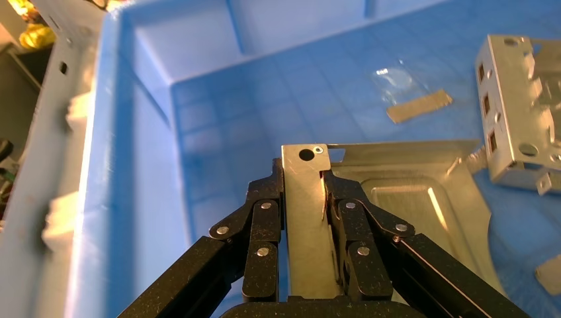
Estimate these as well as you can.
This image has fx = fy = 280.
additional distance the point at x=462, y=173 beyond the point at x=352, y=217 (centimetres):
8.6
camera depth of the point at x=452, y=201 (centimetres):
18.7
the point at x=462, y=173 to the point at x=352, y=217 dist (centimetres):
13.0
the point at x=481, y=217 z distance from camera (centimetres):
18.0
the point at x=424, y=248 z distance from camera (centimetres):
9.3
